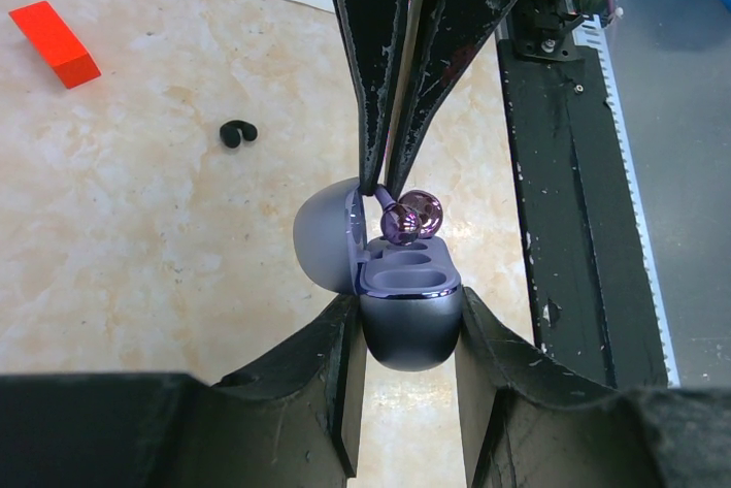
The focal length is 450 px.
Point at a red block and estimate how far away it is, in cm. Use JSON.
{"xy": [60, 49], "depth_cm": 29.8}
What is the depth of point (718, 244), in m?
0.43
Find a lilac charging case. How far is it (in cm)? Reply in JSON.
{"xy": [403, 279], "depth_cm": 11.7}
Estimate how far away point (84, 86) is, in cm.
31.9
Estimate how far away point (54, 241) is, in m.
0.28
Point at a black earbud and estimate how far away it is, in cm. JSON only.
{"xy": [233, 126], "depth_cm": 33.6}
